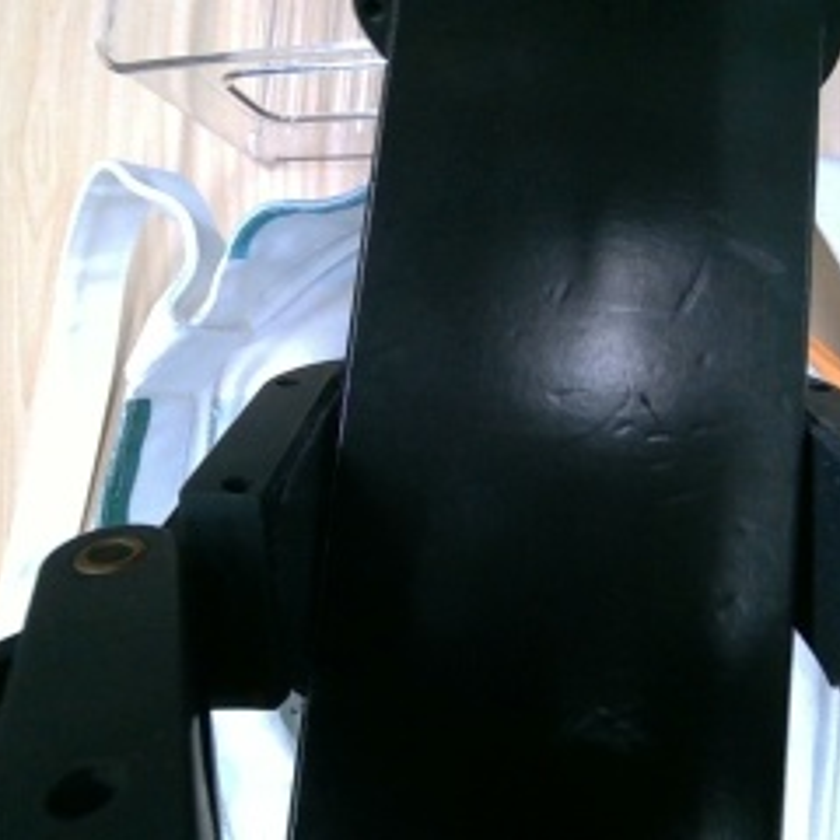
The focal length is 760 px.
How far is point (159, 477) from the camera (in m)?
0.214
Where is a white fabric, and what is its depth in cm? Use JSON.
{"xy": [253, 313], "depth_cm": 21.3}
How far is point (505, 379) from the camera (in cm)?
8.4
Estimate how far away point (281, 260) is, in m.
0.201
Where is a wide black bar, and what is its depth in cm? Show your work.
Pixel: (551, 680)
Edge pixels: (347, 406), (798, 432)
Span in pixels = sqrt((798 - 347)^2 + (432 - 406)^2) = 452 px
Real span ≈ 4.9 cm
Depth = focal length * real span / span in pixels = 760 * 4.9 / 452 = 8.2 cm
